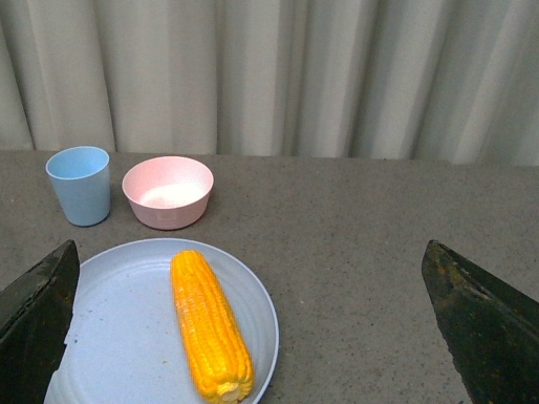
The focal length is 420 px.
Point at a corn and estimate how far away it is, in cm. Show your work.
Position in the image: (210, 325)
Edge pixels: (181, 334), (235, 320)
Span in pixels = sqrt((235 - 181)**2 + (334 - 320)**2) = 56 px
Actual span ~ 4.8 cm
Depth = focal length * actual span / span in pixels = 420 * 4.8 / 56 = 36.0 cm
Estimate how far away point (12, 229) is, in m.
0.54
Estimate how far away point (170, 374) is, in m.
0.36
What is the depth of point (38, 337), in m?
0.08
